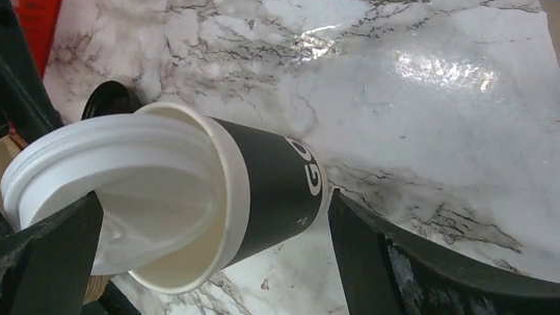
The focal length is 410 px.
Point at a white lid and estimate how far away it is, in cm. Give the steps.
Position in the image: (152, 166)
Edge pixels: (11, 221), (219, 164)
Size in the image = √((219 - 11)² + (221 - 164)²) = 216 px
Real size ≈ 8.1 cm
Distance = focal length · real size / size in the image = 410 · 8.1 / 216 = 15.4 cm
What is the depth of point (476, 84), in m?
0.20
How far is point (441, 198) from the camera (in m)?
0.21
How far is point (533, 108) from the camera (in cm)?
18.2
